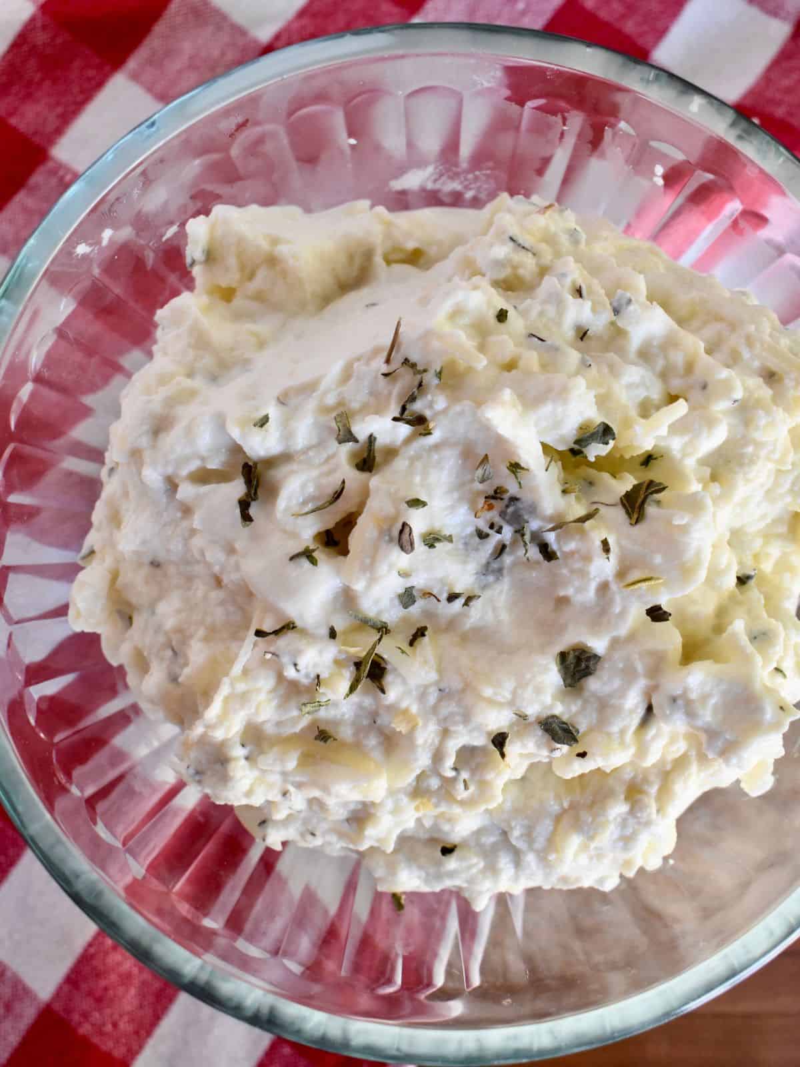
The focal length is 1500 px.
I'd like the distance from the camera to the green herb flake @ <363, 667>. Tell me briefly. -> Roughly 221 mm from the viewpoint.
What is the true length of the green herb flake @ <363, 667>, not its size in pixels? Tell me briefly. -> close to 11 mm
